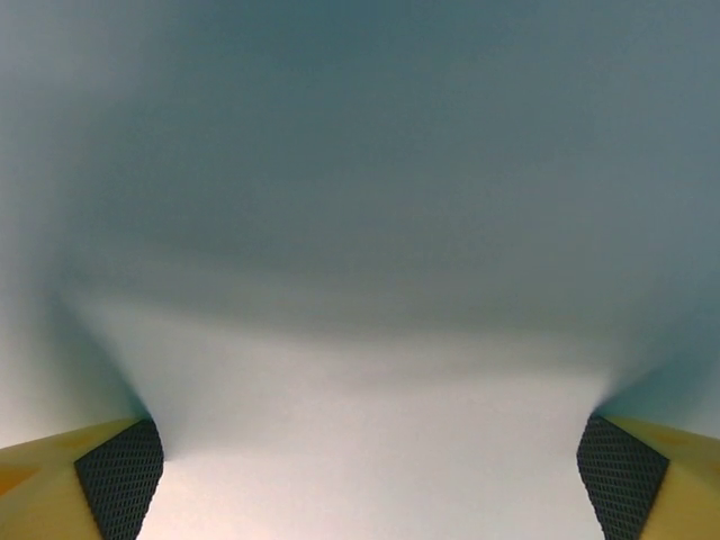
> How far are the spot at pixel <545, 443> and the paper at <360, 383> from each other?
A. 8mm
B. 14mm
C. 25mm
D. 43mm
D.
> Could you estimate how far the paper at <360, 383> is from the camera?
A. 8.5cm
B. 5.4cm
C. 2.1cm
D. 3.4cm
A.
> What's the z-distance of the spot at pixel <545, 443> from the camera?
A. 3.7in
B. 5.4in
A.
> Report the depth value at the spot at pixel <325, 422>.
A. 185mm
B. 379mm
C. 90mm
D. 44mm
C.
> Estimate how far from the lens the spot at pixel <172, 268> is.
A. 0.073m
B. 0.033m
A.
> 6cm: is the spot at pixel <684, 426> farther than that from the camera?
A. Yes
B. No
A.
